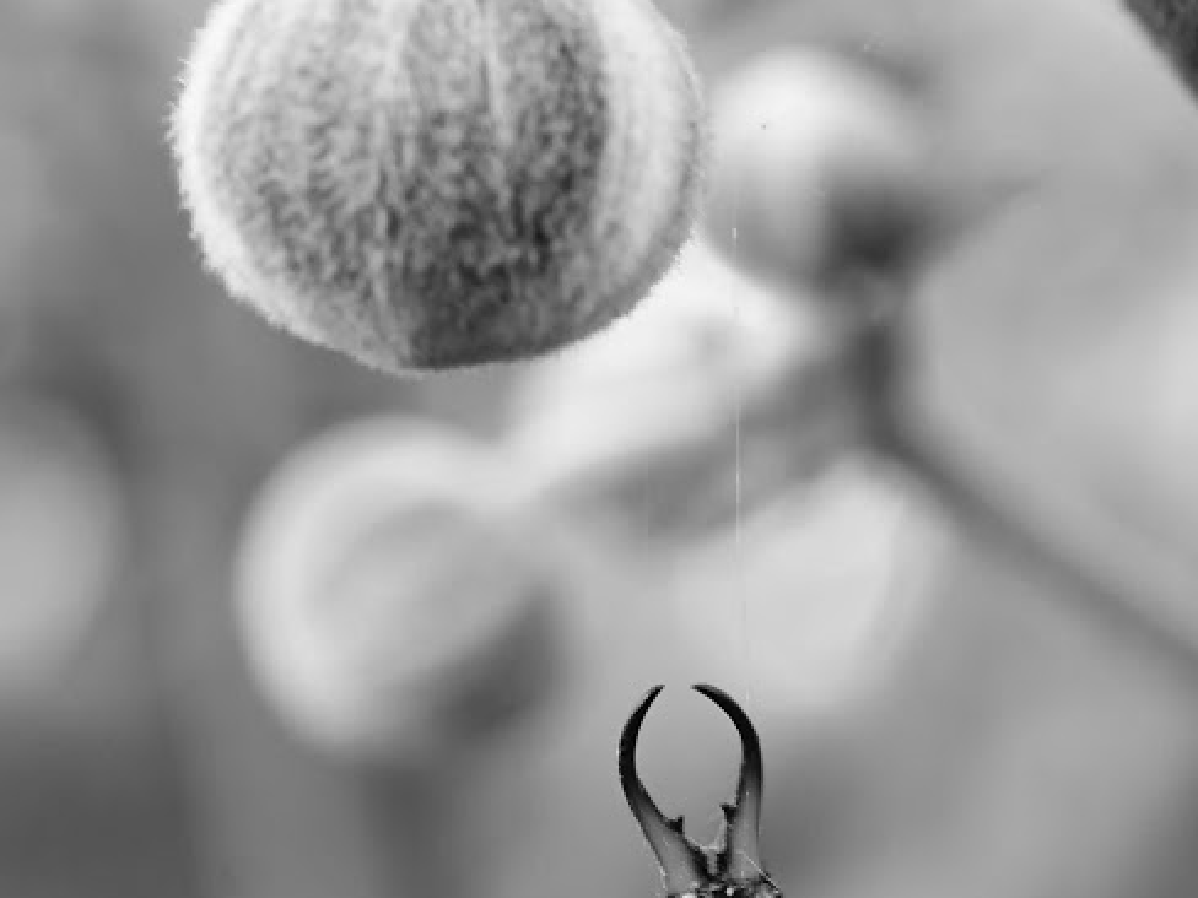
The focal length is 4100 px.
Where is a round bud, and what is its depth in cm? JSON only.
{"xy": [438, 143], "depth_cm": 8.5}
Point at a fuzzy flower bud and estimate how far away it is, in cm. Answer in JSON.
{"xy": [396, 592], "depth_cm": 13.7}
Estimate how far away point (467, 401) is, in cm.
18.3
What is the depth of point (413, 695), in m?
0.136
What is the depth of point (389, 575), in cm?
13.7
